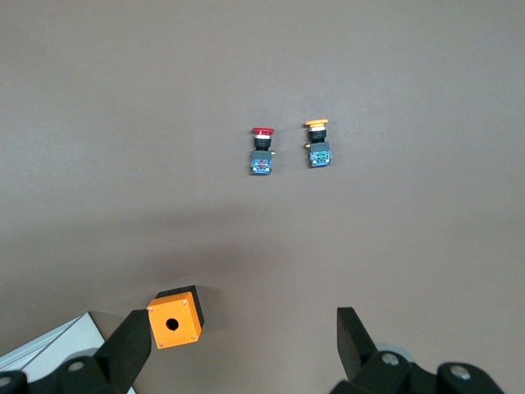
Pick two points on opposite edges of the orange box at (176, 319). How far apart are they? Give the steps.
Real size ≈ 9.6 cm
Opposite edges: (170, 290), (182, 344)
Size in pixels = sqrt((182 - 170)^2 + (344 - 290)^2) = 55 px
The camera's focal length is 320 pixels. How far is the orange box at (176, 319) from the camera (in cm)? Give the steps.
Depth = focal length * real size / size in pixels = 320 * 9.6 / 55 = 55.9 cm
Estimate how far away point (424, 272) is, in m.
0.581
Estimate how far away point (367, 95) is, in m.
0.542
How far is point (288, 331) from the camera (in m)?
0.598
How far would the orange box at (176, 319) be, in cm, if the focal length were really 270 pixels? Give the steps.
Depth = focal length * real size / size in pixels = 270 * 9.6 / 55 = 47.1 cm
